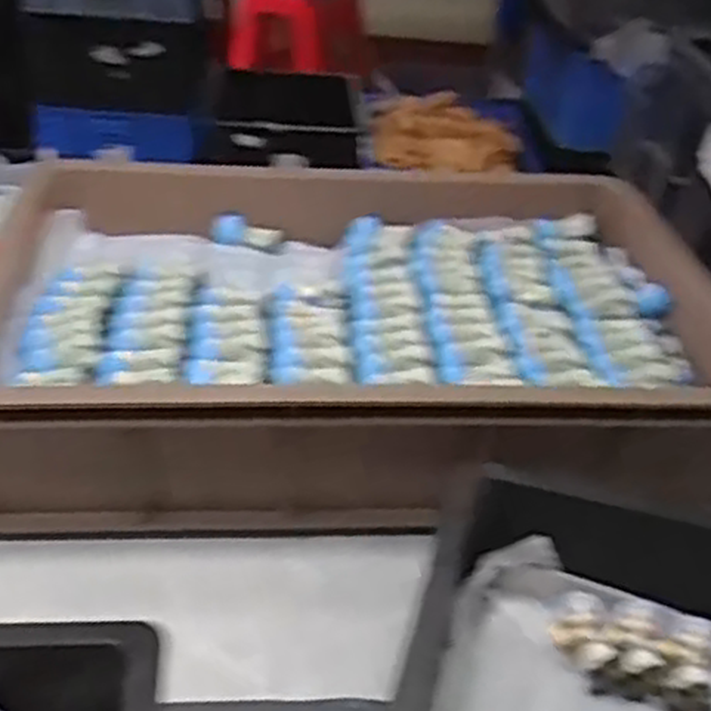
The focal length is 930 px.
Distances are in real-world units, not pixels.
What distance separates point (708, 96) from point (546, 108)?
4.080 ft

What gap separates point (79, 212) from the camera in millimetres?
853

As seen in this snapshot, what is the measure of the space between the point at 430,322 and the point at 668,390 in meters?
0.188

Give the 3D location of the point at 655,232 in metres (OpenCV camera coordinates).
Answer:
(0.256, -0.104, 0.810)

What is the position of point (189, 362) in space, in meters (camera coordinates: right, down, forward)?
(-0.120, 0.006, 0.666)

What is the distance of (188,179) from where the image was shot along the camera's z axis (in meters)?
0.896

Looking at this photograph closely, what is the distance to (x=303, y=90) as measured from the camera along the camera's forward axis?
254.6cm

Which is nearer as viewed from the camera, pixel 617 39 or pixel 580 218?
pixel 580 218

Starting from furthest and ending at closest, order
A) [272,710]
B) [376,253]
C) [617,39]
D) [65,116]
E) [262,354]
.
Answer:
[65,116]
[617,39]
[376,253]
[262,354]
[272,710]

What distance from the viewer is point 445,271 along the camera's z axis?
0.800 metres

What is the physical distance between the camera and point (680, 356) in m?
0.725

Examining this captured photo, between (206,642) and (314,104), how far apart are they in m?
2.171

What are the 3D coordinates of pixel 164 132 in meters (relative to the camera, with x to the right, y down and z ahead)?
(-0.429, -0.498, 2.115)

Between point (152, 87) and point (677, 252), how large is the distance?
1.551 m

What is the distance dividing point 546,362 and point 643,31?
1.246 metres

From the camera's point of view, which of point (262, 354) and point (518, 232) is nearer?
point (262, 354)

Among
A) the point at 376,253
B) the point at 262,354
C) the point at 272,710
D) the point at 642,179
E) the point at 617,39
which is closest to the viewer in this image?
the point at 272,710

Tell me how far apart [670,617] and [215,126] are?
1.756 m

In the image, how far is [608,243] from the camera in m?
0.855

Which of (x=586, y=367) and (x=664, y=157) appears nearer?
(x=586, y=367)

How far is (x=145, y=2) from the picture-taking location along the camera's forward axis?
1.968 meters

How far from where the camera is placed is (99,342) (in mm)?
678

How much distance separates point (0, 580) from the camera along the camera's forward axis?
56.4cm
